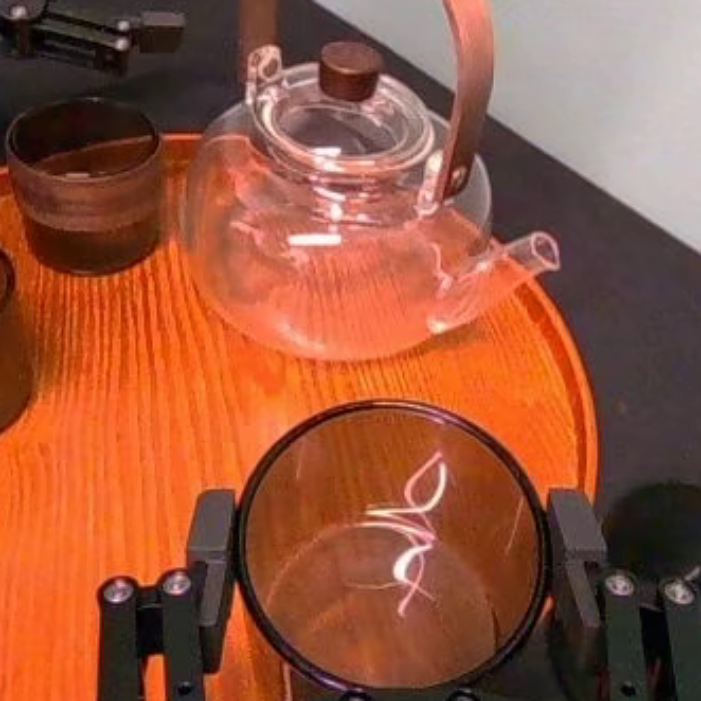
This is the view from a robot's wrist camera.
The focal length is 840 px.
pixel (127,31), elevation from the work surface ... 4 in.
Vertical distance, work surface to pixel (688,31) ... 4 in.
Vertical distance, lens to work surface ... 11 in.
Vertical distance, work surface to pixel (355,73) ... 5 in.
